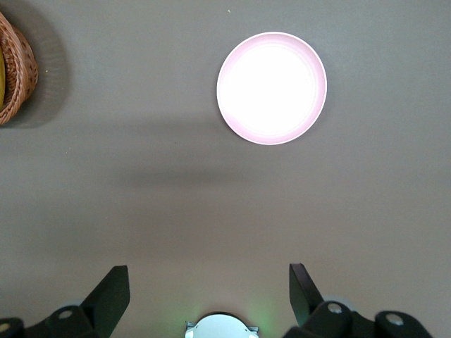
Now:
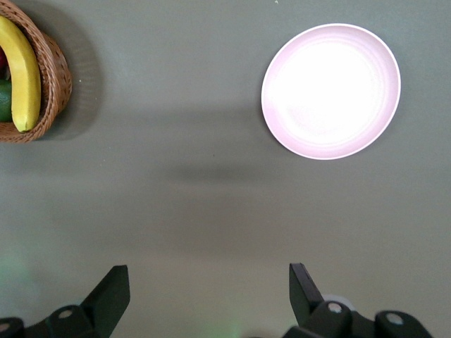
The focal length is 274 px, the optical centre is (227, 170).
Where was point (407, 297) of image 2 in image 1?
[340, 263]
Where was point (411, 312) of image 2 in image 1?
[343, 275]
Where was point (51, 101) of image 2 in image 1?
[18, 88]
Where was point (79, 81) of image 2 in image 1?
[46, 71]
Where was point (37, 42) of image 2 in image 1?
[5, 31]
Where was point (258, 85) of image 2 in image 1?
[214, 81]
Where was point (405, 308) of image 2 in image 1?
[338, 273]
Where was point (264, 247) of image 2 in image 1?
[221, 226]
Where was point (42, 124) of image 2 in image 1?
[8, 110]
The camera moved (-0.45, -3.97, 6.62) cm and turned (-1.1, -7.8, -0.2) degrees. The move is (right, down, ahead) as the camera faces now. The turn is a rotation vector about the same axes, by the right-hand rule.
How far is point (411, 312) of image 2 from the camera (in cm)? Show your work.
Match in image 1: (343, 275)
Lens distortion: small
Without the rotation = (343, 275) rotated by (1.1, 7.8, 0.2) degrees = (388, 277)
Parallax in y = 277 - 312 = -35 px
Pixels from centre = 277 - 170 = 107 px
Depth = (focal length · move down - pixels from centre · move ahead) / parallax = (274 · (-3.97) - 107 · 6.62) / (-35) = (-1087.78 - 708.34) / (-35) = -1796.12 / (-35) = 51.3 cm
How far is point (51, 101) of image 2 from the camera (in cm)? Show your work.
Match in image 1: (18, 88)
Lens distortion: small
Without the rotation = (18, 88) rotated by (1.1, 7.8, 0.2) degrees = (71, 89)
Parallax in x = 71 - 51 = 20 px
Pixels from centre = 71 - 227 = -156 px
Depth = (focal length · move right - pixels from centre · move ahead) / parallax = (274 · (-0.45) - (-156) · 6.62) / 20 = (-123.3 - (-1032.72)) / 20 = 909.42 / 20 = 45.5 cm
